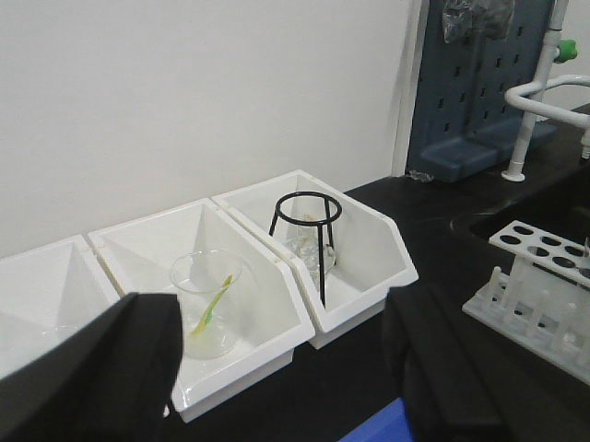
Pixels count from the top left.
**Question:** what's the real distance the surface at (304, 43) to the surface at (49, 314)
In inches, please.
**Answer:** 19.8

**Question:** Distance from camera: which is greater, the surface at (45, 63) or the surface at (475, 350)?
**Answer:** surface at (45, 63)

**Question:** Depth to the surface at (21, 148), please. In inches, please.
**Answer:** 20.1

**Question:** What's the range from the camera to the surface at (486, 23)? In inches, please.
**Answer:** 30.8

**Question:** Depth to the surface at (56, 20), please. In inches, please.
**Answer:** 19.0

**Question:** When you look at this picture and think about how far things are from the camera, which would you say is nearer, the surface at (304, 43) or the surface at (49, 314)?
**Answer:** surface at (49, 314)

